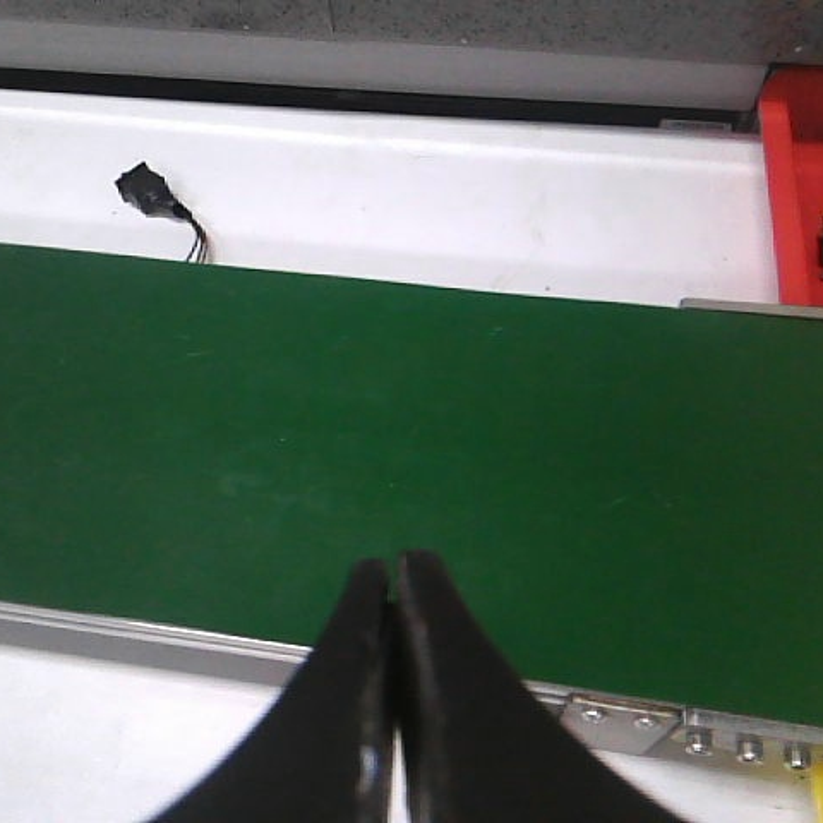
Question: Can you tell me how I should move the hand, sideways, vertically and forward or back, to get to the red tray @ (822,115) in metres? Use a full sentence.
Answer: In the tool frame, the red tray @ (822,115) is offset from the fingertips by 0.223 m right, 0.052 m up and 0.359 m forward.

